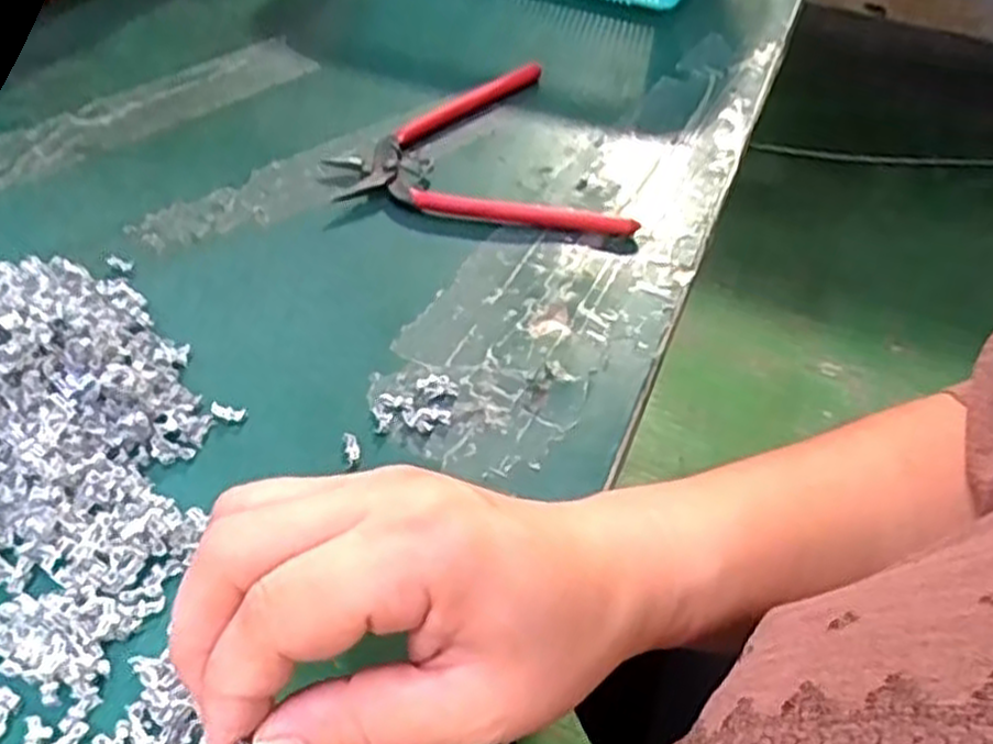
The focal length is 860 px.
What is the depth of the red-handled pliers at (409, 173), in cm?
43.4
